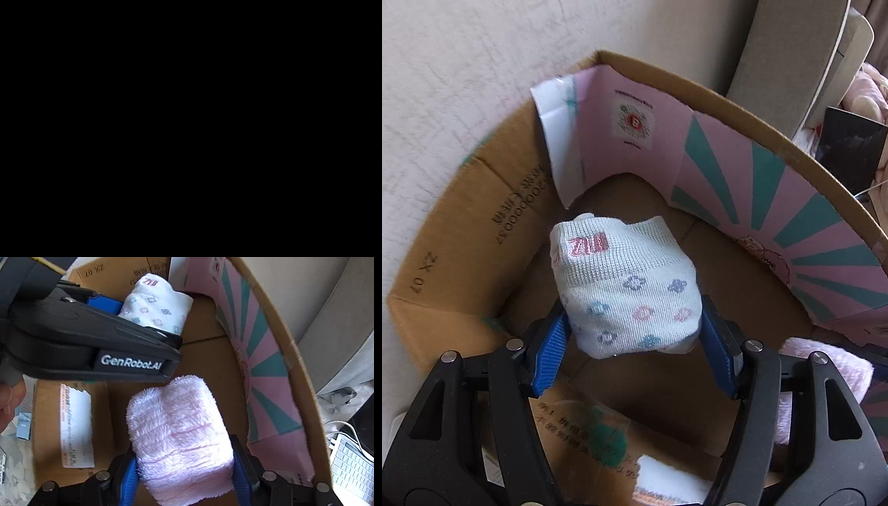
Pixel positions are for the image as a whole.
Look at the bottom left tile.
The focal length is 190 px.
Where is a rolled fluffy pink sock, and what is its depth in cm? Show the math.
Position in the image: (181, 440)
Edge pixels: (136, 457), (225, 427)
Size in the image = √((225 − 136)² + (457 − 427)²) = 94 px
Physical size ≈ 4.8 cm
Distance = focal length × physical size / size in the image = 190 × 4.8 / 94 = 9.7 cm
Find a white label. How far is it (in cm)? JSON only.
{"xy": [75, 428], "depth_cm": 11.5}
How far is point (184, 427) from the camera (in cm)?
9.3
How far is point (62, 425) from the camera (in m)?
0.104
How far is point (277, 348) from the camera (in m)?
0.091
